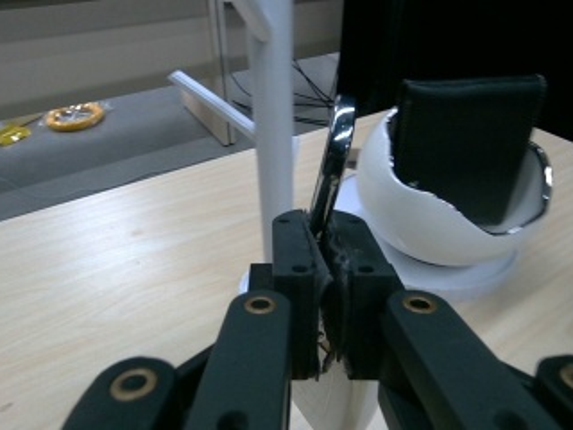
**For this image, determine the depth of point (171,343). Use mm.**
263 millimeters or so.

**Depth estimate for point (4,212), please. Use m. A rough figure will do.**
It's roughly 1.35 meters from the lens.

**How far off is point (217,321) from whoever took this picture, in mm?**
That's 276 millimeters.

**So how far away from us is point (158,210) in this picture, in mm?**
380 millimeters, roughly.

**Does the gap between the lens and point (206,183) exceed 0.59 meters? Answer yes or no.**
No.

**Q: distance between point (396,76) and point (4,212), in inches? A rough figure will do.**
They're about 57 inches apart.

